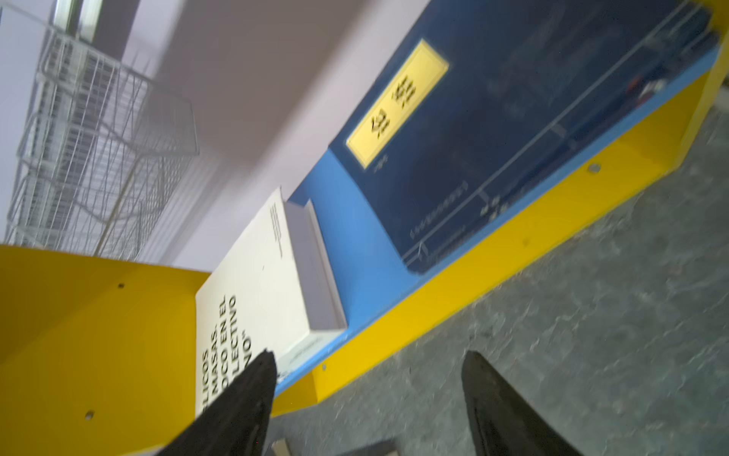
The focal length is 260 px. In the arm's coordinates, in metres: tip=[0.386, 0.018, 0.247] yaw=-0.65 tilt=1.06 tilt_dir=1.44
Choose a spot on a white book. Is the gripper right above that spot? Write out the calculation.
White book: at (269, 304)
Going straight down, the gripper lands at: (521, 344)
Gap right in the picture ≈ -0.158 m
Gap up in the picture ≈ 0.033 m
Picture right, in the arm's axes = (cos(yaw), sin(yaw)) = (cos(-0.65), sin(-0.65)) = (0.796, -0.605)
Picture up, in the arm's axes = (-sin(yaw), cos(yaw)) = (0.605, 0.796)
Move = gap right · picture right + gap up · picture up = -0.158 · (0.796, -0.605) + 0.033 · (0.605, 0.796) = (-0.106, 0.122) m
Target = tip + move = (0.386, 0.018) + (-0.106, 0.122) = (0.280, 0.140) m
Distance to move = √((-0.106)² + 0.122²) = 0.162 m
Lined up (within 0.02 m)? 0.162 ≥ 0.02, so no
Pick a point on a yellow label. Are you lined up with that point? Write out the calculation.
Yellow label: at (423, 68)
Going straight down, the gripper lands at: (521, 344)
Gap right in the picture ≈ 0.015 m (measured parallel to the ground, though from here the point appears left of the landing spot)
Gap up in the picture ≈ 0.176 m
Picture right, in the arm's axes = (cos(yaw), sin(yaw)) = (cos(-0.65), sin(-0.65)) = (0.796, -0.605)
Picture up, in the arm's axes = (-sin(yaw), cos(yaw)) = (0.605, 0.796)
Move = gap right · picture right + gap up · picture up = 0.015 · (0.796, -0.605) + 0.176 · (0.605, 0.796) = (0.118, 0.131) m
Target = tip + move = (0.386, 0.018) + (0.118, 0.131) = (0.504, 0.149) m
Distance to move = √(0.118² + 0.131²) = 0.176 m
Lined up (within 0.02 m)? 0.176 ≥ 0.02, so no
